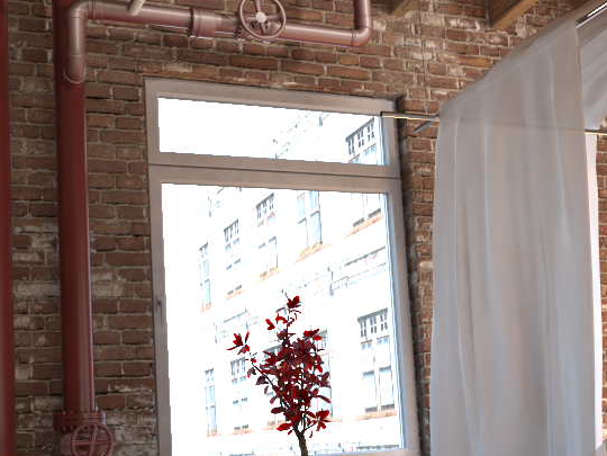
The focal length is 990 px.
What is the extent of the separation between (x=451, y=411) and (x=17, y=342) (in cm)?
185

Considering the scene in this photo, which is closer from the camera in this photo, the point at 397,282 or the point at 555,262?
the point at 555,262

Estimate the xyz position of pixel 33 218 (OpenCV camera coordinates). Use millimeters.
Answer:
(-1105, -32, 4140)

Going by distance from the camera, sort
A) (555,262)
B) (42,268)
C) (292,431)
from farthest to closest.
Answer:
1. (292,431)
2. (42,268)
3. (555,262)

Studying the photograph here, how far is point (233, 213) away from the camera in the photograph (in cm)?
457

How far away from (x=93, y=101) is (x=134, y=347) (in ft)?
3.49

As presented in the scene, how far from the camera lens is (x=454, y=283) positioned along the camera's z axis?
317 centimetres

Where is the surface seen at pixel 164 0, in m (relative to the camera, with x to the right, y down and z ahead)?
(-0.62, -1.01, 4.58)

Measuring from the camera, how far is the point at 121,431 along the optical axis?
160 inches

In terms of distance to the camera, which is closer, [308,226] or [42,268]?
[42,268]

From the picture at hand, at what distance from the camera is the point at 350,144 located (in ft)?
16.0

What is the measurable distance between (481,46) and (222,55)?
142 centimetres

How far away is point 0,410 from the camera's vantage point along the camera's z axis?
364 centimetres

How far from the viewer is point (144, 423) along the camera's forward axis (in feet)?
13.5

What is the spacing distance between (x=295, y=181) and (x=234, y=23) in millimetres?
821

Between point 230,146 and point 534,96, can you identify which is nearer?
point 534,96

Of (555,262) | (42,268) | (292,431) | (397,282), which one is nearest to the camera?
(555,262)

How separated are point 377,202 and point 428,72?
28.4 inches

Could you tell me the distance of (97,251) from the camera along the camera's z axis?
4205mm

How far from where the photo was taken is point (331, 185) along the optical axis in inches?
188

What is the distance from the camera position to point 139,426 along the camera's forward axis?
4.10 meters

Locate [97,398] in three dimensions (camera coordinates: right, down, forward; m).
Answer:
(-0.84, 0.70, 4.07)

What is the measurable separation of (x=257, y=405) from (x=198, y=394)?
28 centimetres
